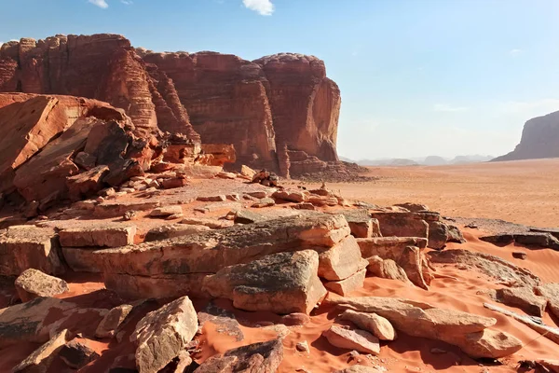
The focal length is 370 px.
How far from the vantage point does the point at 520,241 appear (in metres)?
9.26

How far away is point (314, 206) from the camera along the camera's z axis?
8953mm

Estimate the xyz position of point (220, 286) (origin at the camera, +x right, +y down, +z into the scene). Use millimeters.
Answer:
(-615, 1041, 3896)

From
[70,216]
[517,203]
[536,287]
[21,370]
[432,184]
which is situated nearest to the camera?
[21,370]

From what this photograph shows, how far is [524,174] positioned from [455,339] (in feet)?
205

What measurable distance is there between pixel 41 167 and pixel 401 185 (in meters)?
34.2

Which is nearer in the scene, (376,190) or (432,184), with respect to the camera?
(376,190)

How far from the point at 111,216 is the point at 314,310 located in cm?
609

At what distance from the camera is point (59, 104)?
525 inches

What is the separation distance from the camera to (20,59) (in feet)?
104

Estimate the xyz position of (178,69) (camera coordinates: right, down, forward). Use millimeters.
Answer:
(-10708, -12385, 39719)

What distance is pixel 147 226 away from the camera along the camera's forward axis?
22.7 feet

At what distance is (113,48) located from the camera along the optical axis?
1276 inches

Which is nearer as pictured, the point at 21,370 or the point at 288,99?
the point at 21,370

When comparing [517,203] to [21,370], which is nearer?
[21,370]

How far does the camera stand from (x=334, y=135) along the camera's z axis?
163 feet

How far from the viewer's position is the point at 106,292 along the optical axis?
4828mm

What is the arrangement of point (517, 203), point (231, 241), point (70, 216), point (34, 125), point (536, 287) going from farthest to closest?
point (517, 203) → point (34, 125) → point (70, 216) → point (536, 287) → point (231, 241)

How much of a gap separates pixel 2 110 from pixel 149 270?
532 inches

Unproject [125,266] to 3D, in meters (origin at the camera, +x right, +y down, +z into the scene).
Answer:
(-1.88, 0.97, 4.57)

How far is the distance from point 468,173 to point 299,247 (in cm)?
6556

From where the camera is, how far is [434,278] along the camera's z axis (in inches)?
235

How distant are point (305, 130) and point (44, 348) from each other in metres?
42.1
